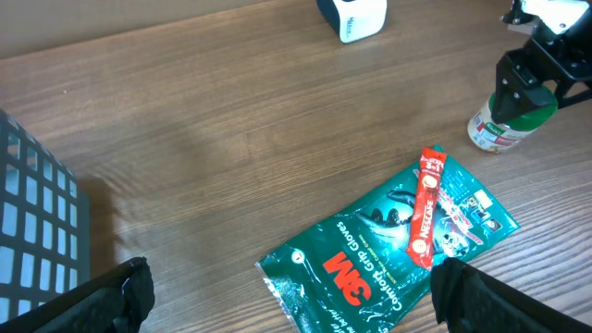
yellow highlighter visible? no
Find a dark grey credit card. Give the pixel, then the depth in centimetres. not in view
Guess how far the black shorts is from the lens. not in frame
